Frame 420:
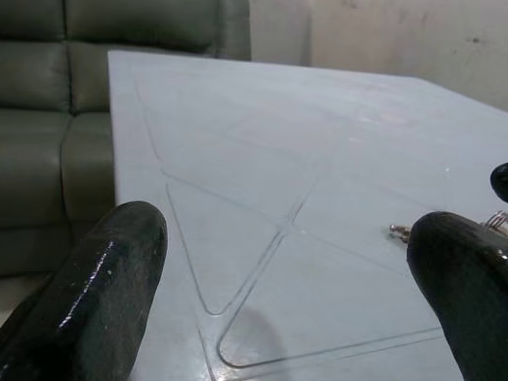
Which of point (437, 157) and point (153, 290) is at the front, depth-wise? point (153, 290)
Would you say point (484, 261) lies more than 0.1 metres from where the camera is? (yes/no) No
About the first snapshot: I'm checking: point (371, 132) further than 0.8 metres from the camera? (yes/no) No
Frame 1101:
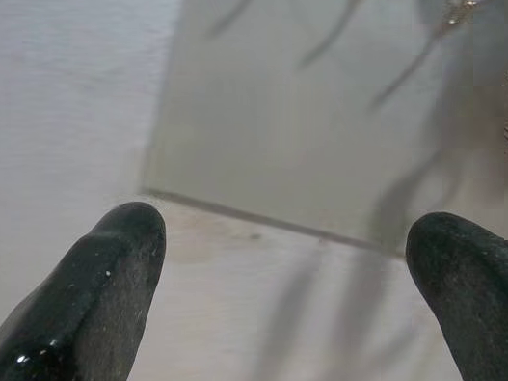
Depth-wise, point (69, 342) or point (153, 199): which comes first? point (69, 342)
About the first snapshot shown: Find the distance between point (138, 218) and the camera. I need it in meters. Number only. 0.090
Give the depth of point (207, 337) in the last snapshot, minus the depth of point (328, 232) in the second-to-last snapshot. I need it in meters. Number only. 0.088
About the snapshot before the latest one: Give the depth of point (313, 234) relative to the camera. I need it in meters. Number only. 0.241
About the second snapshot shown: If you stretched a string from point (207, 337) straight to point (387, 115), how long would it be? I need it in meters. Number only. 0.230
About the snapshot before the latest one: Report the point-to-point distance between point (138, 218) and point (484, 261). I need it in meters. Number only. 0.072
